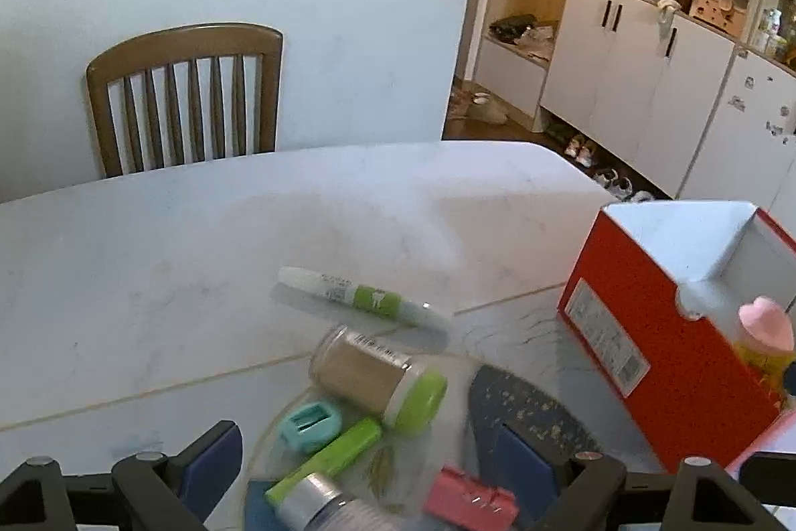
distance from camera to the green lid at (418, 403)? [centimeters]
29.6 cm.

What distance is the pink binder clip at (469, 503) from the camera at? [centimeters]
26.6 cm.

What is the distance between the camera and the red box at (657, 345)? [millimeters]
319 mm.

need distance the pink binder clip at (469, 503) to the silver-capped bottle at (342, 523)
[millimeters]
76 mm.

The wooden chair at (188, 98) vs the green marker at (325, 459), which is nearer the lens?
The green marker.

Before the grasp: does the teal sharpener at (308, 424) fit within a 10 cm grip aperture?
Yes.

